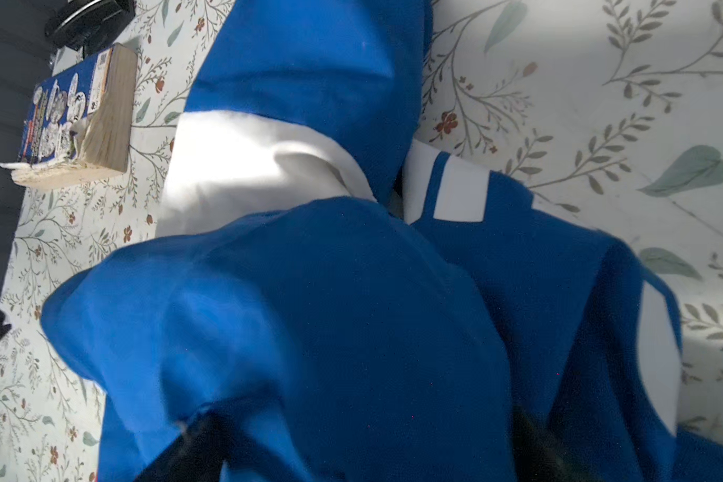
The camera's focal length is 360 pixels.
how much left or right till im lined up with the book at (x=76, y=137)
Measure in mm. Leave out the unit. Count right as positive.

-318

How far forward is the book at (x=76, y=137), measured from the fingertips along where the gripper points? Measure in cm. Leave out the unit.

31.3

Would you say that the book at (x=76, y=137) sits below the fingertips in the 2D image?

no

